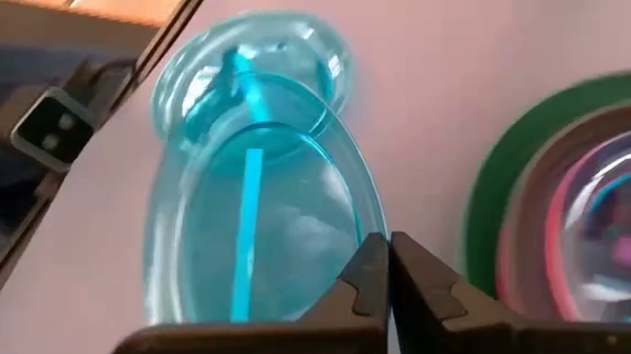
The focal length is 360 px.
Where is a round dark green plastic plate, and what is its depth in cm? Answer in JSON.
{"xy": [599, 93], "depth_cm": 21.0}
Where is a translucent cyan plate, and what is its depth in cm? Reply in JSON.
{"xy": [282, 43], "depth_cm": 31.0}
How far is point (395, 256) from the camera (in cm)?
9.0
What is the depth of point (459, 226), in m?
0.227
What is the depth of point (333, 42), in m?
0.311
